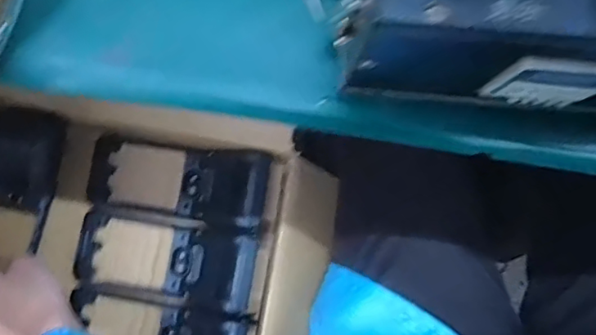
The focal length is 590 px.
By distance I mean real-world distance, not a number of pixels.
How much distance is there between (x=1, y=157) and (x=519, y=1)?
0.500 metres

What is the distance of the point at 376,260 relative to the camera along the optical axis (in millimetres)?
521

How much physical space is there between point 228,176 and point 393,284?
0.178 meters

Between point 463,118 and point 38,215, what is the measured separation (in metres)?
0.415

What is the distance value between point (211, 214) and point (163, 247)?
0.063 meters

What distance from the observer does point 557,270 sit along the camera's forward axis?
707 millimetres

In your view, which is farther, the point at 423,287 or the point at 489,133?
the point at 423,287

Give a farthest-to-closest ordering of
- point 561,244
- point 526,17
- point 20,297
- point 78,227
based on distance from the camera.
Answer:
1. point 561,244
2. point 78,227
3. point 20,297
4. point 526,17

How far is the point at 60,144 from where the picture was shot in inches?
21.72

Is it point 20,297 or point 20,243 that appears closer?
point 20,297

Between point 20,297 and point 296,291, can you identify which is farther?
point 296,291

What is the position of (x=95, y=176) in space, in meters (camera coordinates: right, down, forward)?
(-0.201, 0.009, 0.568)

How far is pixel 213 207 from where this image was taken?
0.559 metres

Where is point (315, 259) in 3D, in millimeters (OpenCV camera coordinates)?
(16, 89, 571)

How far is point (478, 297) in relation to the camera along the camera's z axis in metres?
0.510

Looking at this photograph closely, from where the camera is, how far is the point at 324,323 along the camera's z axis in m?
0.518

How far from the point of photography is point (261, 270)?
1.850ft

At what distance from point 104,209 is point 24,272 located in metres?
0.099

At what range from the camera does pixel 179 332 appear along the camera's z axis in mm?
552

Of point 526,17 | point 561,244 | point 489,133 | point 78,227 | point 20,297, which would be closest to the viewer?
point 526,17

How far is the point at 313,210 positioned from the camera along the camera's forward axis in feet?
1.842

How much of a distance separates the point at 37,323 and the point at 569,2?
0.433 m

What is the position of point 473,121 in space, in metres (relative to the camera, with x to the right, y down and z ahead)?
(0.096, -0.025, 0.333)
